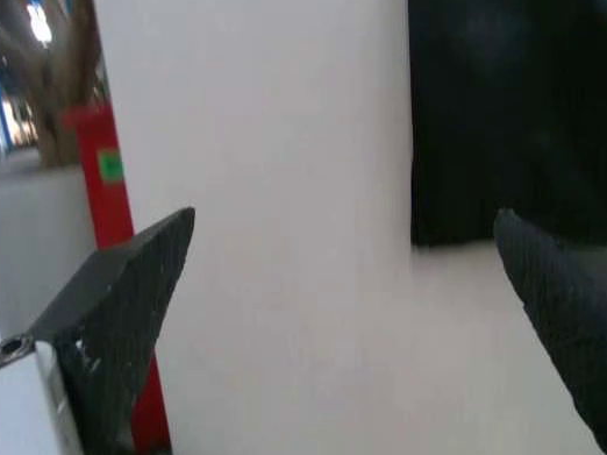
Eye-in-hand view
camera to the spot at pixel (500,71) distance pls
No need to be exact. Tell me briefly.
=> Looks like 440 millimetres.
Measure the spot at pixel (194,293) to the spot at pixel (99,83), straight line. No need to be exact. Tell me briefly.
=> Best guess: 521 millimetres.
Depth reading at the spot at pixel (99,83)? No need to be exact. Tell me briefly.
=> Estimated at 873 millimetres.
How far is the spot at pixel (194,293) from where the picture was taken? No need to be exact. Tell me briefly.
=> Maybe 594 millimetres.
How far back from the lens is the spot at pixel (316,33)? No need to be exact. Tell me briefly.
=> Close to 492 millimetres.
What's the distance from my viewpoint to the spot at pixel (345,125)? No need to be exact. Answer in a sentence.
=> The depth is 515 millimetres.
